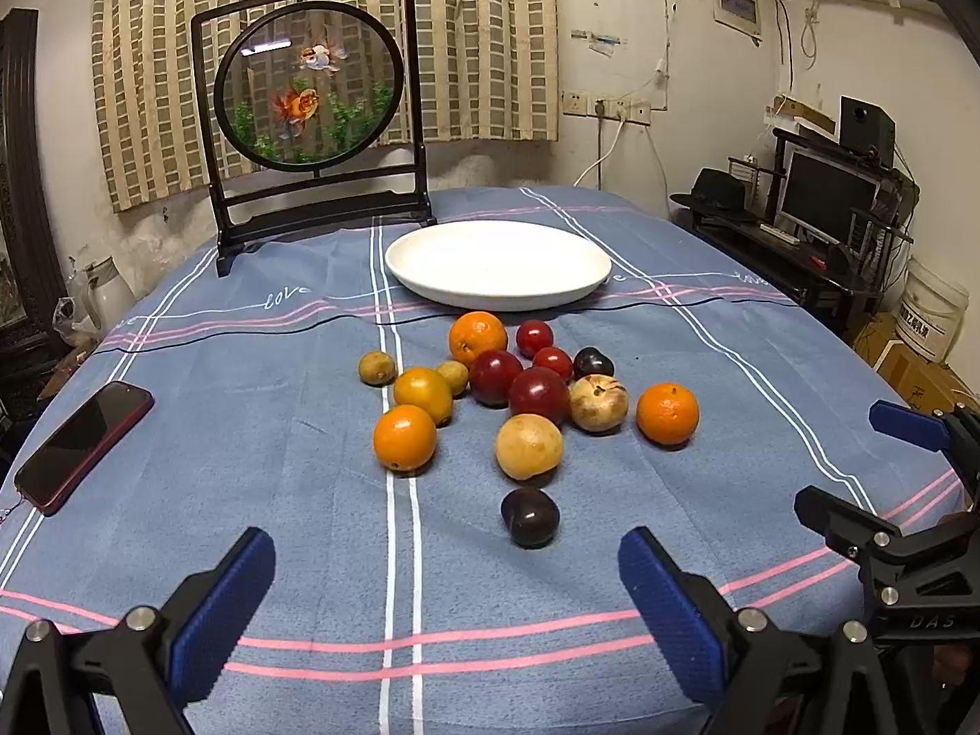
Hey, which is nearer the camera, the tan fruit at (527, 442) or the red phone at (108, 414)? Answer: tan fruit
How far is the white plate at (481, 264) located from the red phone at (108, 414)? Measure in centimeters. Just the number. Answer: 44.1
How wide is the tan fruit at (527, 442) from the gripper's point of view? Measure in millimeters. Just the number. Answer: 38
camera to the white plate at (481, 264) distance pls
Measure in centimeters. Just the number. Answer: 49.4
